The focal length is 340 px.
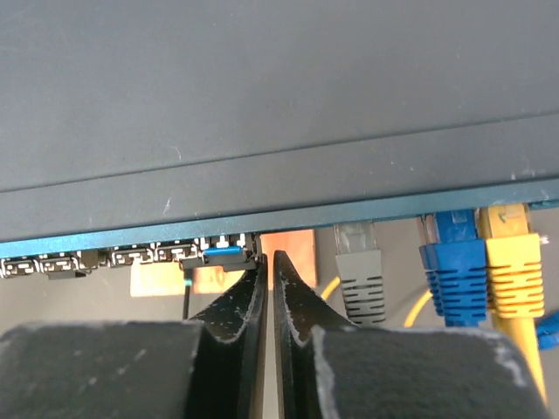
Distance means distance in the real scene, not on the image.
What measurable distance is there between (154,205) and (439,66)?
0.085 m

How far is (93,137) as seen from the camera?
10.2 cm

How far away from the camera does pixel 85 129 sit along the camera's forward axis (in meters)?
0.103

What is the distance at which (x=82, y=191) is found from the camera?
0.331 ft

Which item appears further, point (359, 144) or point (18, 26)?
point (18, 26)

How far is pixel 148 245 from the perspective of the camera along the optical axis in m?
0.105

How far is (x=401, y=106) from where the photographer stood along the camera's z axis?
3.48 inches

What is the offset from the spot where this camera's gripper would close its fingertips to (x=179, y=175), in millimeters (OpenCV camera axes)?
(-24, -30, -53)

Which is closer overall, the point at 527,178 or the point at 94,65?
the point at 527,178

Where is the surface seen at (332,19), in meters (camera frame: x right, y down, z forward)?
(0.015, -0.053, 0.094)

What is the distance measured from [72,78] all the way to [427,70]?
10.5cm

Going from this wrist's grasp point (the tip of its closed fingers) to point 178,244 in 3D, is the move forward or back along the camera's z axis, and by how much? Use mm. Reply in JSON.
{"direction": "back", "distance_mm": 46}

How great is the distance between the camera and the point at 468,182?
8.4 centimetres

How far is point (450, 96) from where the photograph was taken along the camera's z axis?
87 mm

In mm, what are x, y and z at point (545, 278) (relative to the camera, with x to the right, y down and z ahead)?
(258, 65, 328)

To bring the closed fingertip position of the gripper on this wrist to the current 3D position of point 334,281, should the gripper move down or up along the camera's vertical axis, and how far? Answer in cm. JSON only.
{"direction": "down", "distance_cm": 5.3}

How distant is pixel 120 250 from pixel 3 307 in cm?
49.0

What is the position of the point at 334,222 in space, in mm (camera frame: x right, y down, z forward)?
(14, 3, 89)

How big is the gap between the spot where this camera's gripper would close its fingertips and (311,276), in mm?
227

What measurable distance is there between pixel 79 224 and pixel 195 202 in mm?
36

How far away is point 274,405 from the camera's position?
0.362 meters

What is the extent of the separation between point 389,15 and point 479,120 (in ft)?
0.121

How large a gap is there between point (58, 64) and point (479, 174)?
127 millimetres

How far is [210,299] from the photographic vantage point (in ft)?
1.289
